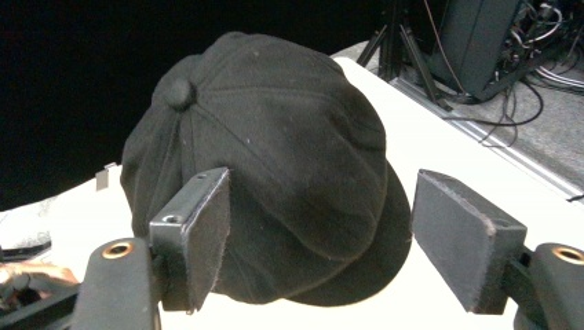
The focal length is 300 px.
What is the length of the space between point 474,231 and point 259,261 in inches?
5.48

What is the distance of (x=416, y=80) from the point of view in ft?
4.985

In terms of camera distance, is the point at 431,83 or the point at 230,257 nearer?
the point at 230,257

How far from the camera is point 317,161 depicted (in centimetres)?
17.7

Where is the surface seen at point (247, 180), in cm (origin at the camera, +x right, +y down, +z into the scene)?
(-2.5, 0.9, 17.0)

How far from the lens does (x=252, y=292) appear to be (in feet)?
0.669

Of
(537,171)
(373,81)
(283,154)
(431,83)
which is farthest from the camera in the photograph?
(431,83)

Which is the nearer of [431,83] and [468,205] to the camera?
[468,205]

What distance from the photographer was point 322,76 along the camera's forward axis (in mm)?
191

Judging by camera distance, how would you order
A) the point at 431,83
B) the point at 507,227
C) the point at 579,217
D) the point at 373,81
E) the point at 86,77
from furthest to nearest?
1. the point at 431,83
2. the point at 86,77
3. the point at 373,81
4. the point at 579,217
5. the point at 507,227

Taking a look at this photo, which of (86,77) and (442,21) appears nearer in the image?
(86,77)

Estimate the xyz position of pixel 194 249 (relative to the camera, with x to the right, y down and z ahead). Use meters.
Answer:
(-0.023, 0.020, 0.071)

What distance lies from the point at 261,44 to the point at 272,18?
3.508ft

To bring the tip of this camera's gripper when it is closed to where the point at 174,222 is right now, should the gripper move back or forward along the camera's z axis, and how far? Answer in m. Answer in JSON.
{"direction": "back", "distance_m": 0.045}

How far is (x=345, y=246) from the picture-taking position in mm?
195

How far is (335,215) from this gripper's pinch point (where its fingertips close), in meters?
0.079

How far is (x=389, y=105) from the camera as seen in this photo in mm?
509

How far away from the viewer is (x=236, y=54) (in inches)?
7.39

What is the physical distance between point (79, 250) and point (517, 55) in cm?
167.4

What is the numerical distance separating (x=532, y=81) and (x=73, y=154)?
6.589 ft

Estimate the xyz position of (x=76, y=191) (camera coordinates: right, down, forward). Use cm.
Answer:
(-36.2, 4.6, 50.1)

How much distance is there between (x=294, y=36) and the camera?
1.253 m

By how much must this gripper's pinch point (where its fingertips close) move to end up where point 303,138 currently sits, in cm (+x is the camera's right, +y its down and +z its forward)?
(-0.2, -2.2, 6.3)

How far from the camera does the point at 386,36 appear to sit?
139.8cm

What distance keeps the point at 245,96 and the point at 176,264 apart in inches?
4.87

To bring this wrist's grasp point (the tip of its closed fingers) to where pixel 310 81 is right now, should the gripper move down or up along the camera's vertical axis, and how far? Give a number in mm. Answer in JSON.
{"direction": "up", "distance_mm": 58}

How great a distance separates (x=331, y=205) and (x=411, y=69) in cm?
160.5
